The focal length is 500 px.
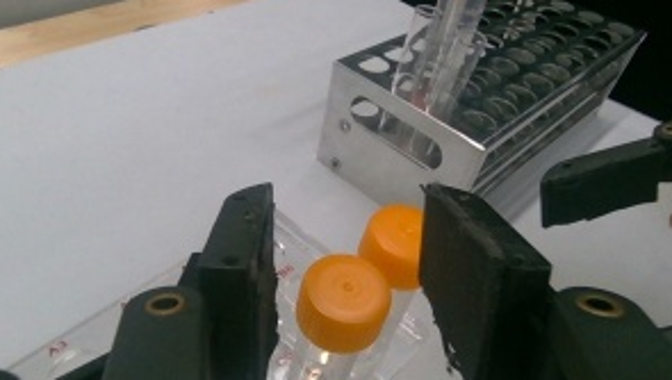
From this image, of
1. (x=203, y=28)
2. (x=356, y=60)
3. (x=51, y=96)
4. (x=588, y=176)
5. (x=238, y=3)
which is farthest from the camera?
(x=238, y=3)

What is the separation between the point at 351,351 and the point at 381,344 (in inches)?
1.77

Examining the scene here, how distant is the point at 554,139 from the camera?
36.5 cm

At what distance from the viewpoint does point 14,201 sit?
266 millimetres

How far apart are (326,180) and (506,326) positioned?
0.252 metres

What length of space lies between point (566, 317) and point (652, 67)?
0.942m

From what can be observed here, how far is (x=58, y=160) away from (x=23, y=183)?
0.085 ft

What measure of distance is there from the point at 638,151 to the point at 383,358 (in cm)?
10.8

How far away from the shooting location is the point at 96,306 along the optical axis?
0.749ft

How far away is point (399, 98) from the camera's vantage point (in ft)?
0.895

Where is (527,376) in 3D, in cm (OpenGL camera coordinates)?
(3.0, -3.0, -7.9)

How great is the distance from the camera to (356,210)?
1.011ft

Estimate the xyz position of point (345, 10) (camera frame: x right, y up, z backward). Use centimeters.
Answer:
(0.8, 18.7, -52.9)

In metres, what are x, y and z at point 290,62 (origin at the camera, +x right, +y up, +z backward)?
(-0.040, 0.109, -0.431)

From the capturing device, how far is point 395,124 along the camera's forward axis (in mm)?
290

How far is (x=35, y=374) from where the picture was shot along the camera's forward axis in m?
0.195

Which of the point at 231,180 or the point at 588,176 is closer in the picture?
the point at 588,176

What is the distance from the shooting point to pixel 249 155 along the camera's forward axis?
33.1cm

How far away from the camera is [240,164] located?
0.321 meters

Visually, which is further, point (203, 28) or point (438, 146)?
point (203, 28)

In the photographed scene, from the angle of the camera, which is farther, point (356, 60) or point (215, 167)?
point (215, 167)

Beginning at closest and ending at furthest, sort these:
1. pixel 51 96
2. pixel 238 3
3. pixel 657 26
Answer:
pixel 51 96 < pixel 238 3 < pixel 657 26

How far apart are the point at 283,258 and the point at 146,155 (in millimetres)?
175
